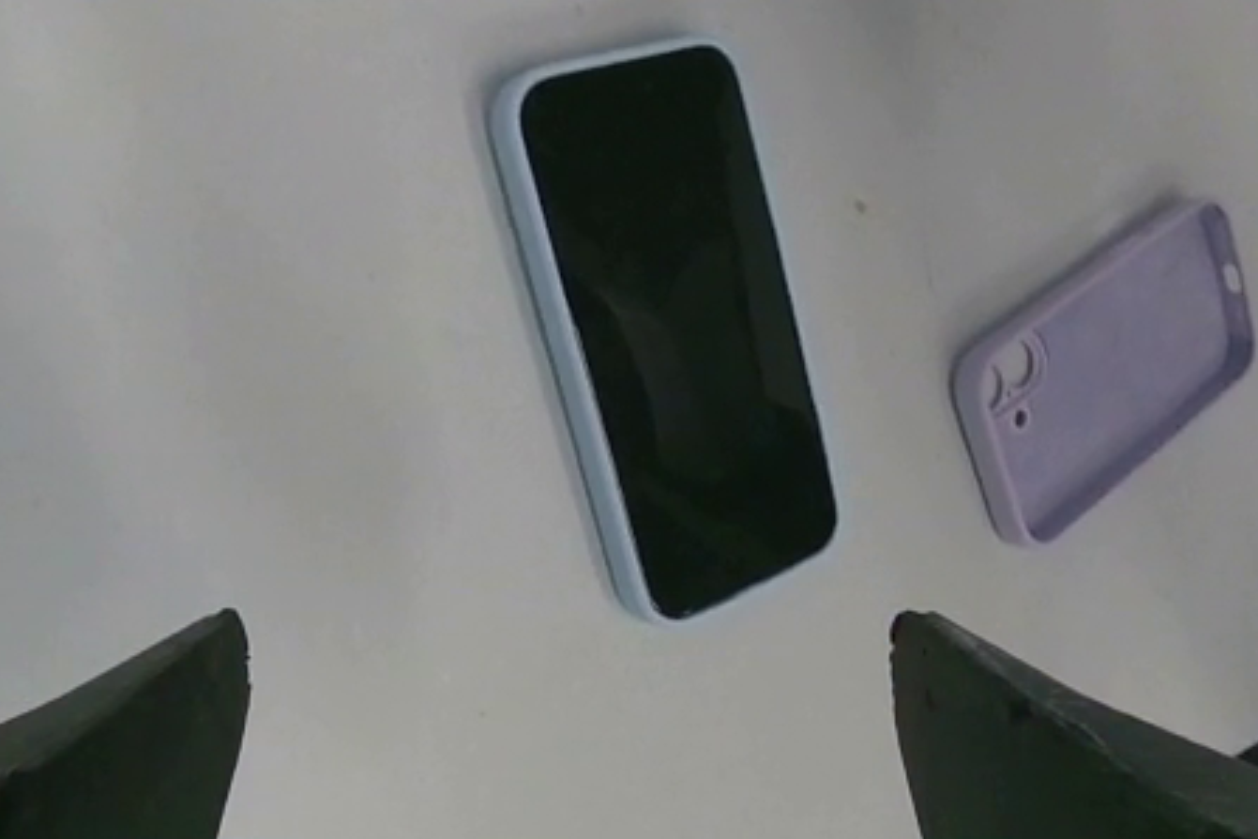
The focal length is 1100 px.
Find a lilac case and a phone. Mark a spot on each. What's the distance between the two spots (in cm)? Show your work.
Lilac case: at (1070, 392), depth ≈ 39.0 cm
Phone: at (629, 161), depth ≈ 28.2 cm
Difference across the image ≈ 16.9 cm
Depth difference = 39.0 - 28.2 = 10.8 cm
Distance = sqrt(difference across the image^2 + depth difference^2) = sqrt(16.9^2 + 10.8^2) = 20.1 cm
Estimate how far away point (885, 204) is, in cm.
34.2
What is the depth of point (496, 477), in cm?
28.2
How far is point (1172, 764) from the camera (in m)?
0.091
